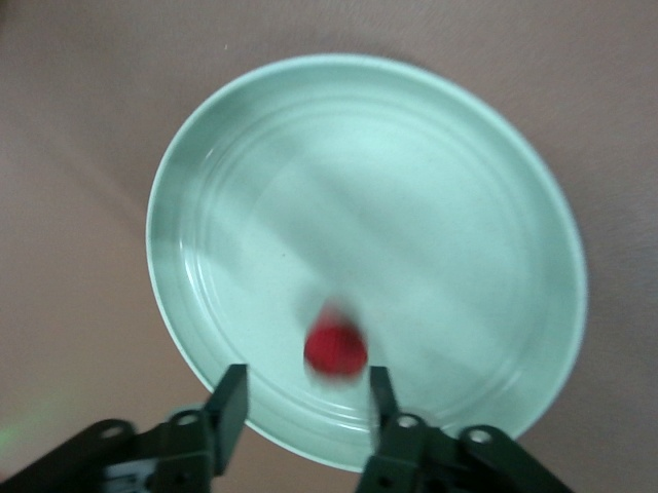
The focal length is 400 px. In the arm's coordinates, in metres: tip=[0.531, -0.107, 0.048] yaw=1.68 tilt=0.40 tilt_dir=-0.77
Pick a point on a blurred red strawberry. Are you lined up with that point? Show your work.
Blurred red strawberry: at (336, 348)
Going straight down, the gripper lands at: (332, 356)
Error right in the image ≈ 0.001 m
Error up in the image ≈ 0.002 m
Image right, in the arm's axes = (cos(yaw), sin(yaw)) = (cos(1.68), sin(1.68)) = (-0.109, 0.994)
Image up, in the arm's axes = (-sin(yaw), cos(yaw)) = (-0.994, -0.109)
Move = error right × image right + error up × image up = 0.001 × (-0.109, 0.994) + 0.002 × (-0.994, -0.109) = (-0.002, 0.001) m
Target = tip + move = (0.531, -0.107) + (-0.002, 0.001) = (0.529, -0.106) m
Distance to move = √((-0.002)² + 0.001²) = 0.002 m
Lined up (within 0.02 m)? 0.002 < 0.02, so yes
